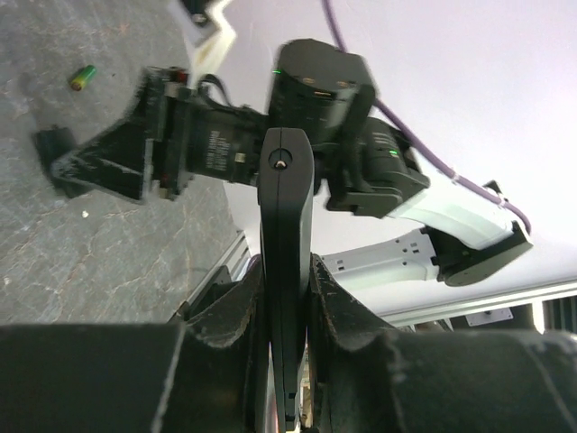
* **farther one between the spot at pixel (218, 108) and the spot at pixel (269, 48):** the spot at pixel (269, 48)
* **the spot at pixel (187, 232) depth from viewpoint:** 0.534 m
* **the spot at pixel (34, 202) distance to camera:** 0.266 m
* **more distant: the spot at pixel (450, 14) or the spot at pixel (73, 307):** the spot at pixel (450, 14)
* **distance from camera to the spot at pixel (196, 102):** 0.260 m
